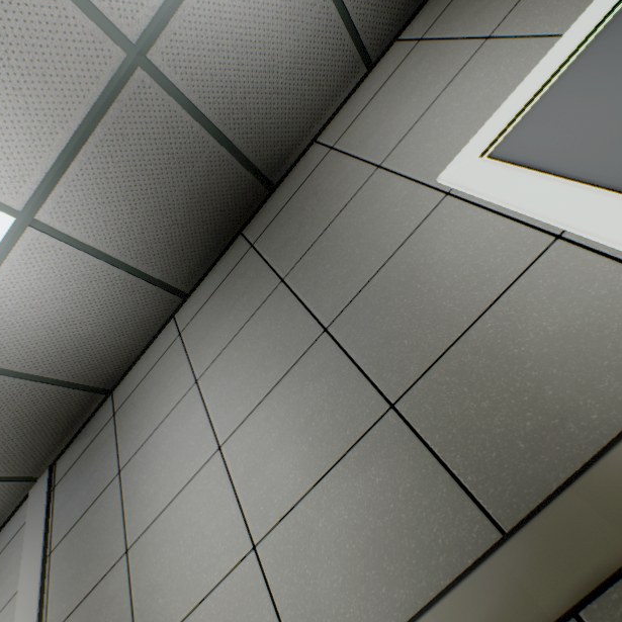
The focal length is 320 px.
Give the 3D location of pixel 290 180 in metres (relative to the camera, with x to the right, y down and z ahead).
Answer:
(-0.14, -0.90, 2.24)

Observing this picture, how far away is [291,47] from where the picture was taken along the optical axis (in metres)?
1.86

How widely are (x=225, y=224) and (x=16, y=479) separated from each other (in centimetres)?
263

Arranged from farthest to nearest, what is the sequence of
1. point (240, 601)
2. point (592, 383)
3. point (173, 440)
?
point (173, 440) → point (240, 601) → point (592, 383)

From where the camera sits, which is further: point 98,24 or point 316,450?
point 98,24

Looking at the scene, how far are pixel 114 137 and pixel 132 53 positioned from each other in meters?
0.39

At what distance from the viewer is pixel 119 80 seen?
63.4 inches

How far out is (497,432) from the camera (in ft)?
3.19

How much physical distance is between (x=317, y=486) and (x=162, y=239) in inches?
68.2

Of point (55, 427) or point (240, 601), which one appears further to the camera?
point (55, 427)

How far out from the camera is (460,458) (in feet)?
3.29

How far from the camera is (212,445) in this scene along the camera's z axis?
168 centimetres

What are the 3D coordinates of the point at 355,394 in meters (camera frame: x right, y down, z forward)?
(0.18, 0.34, 1.31)

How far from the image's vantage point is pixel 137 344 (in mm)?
2431

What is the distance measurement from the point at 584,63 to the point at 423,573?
1.92 m

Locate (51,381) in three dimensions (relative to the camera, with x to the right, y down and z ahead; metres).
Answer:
(-1.81, 0.50, 2.28)

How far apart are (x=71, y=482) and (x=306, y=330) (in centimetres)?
226

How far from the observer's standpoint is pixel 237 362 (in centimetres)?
182

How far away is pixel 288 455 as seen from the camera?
1381mm

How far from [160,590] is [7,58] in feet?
8.03

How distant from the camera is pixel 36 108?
1.52 metres

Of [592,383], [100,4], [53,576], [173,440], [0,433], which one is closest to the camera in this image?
[592,383]

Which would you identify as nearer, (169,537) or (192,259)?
(169,537)
